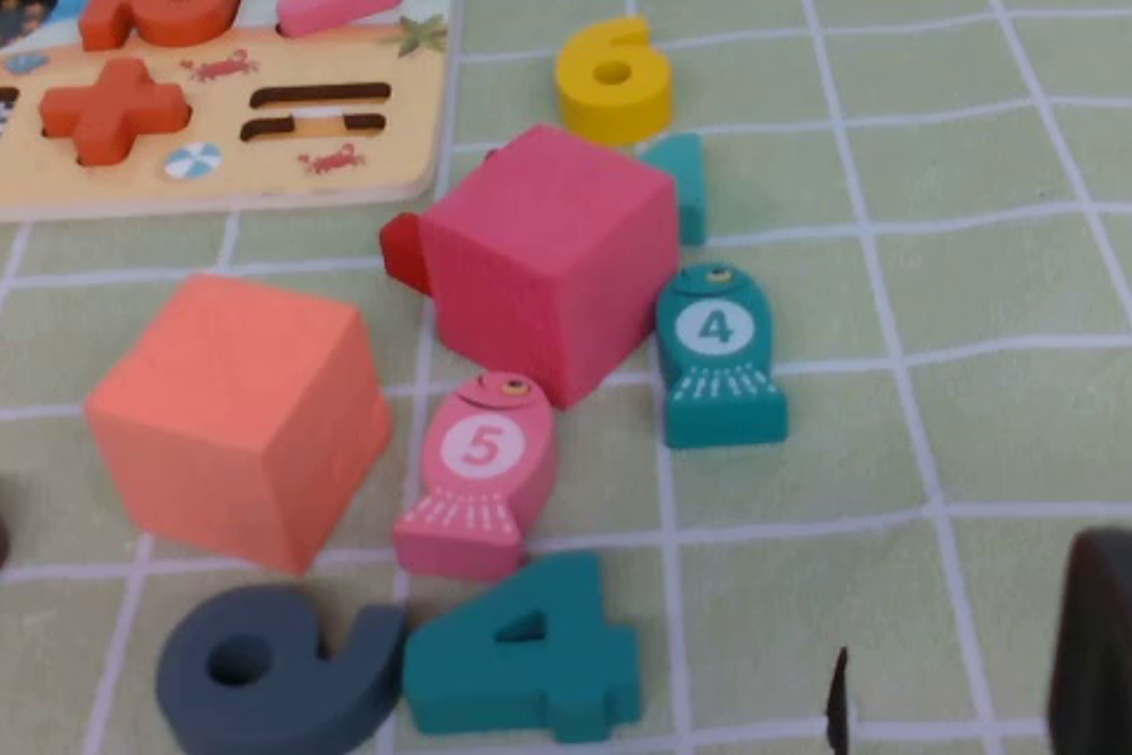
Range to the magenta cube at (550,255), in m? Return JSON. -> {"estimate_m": 0.27}
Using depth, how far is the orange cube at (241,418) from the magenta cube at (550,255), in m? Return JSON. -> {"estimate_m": 0.06}
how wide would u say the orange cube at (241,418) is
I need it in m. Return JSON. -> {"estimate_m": 0.05}
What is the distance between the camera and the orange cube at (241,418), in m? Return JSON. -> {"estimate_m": 0.24}
